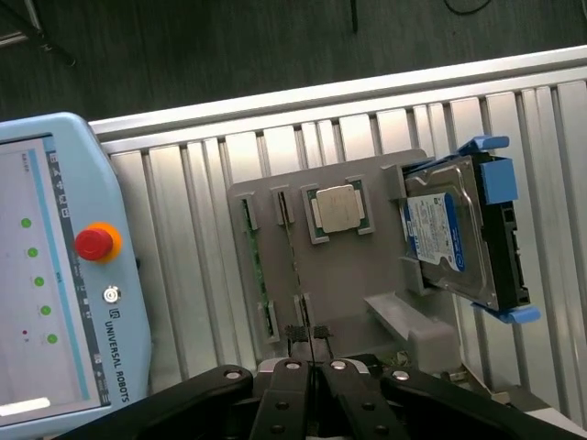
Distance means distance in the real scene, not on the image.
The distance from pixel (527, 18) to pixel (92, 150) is 153.8 cm.
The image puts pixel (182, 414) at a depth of 8.4 cm.
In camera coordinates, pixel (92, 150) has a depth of 32.8 cm.
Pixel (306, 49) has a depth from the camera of 122.3 cm.
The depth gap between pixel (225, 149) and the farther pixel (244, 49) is 83.5 cm.
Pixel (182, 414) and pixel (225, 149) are 32.2 cm apart.
